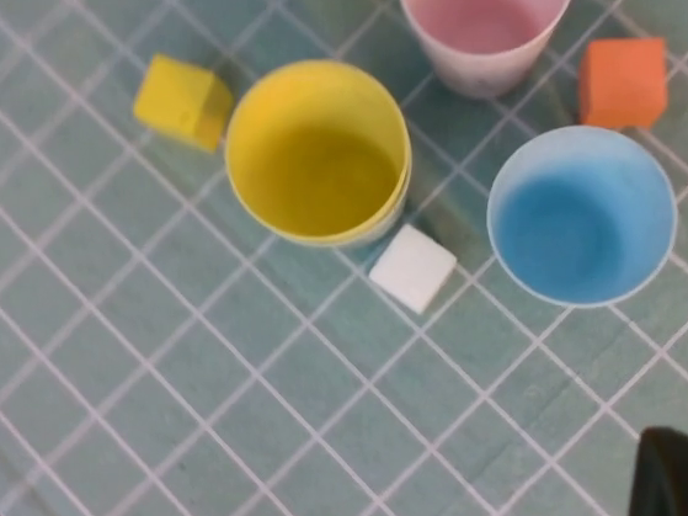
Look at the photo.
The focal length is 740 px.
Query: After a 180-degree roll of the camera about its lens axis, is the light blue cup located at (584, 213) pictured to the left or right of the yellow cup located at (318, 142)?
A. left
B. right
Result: A. left
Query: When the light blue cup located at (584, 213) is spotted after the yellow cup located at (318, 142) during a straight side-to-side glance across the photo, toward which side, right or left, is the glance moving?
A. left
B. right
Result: B. right
